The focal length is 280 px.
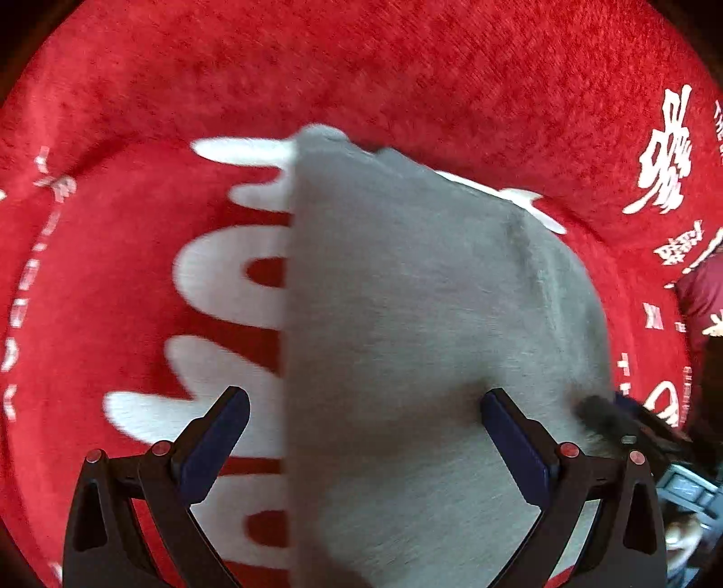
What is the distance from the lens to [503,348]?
12.4 cm

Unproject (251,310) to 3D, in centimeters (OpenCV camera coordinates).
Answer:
(-5.5, 0.1, 13.0)

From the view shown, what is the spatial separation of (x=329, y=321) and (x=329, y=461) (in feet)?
0.196

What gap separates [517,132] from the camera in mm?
145

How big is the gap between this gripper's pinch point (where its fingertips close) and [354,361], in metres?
0.019

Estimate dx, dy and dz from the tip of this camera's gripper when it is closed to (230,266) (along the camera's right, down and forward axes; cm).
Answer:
(-7.0, -5.7, 0.5)

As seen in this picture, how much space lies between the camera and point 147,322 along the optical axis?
0.113m

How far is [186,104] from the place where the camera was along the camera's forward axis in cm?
11.4

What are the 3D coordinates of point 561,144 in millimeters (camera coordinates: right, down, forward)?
(149, -123, 143)

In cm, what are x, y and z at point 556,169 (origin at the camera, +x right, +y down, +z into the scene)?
(16.3, -11.6, 17.2)

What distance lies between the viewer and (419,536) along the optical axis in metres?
0.087

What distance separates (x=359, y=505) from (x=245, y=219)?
15.6 cm

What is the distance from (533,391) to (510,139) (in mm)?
167

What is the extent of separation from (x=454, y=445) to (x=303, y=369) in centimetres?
7.2

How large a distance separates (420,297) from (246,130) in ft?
0.520

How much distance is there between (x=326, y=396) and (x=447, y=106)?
0.576 feet

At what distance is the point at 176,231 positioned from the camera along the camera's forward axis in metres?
0.133

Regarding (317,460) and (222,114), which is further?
(222,114)

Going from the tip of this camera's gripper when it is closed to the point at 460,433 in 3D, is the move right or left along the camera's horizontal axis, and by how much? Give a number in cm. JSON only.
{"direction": "right", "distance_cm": 4.2}

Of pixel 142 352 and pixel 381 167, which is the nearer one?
pixel 142 352

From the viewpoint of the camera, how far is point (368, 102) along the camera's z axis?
137 millimetres

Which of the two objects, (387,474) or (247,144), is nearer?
(387,474)

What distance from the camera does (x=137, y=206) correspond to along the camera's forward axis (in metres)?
0.131

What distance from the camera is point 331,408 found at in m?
0.107

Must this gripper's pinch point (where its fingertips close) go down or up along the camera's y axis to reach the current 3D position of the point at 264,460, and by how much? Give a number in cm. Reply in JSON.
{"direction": "down", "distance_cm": 3.0}
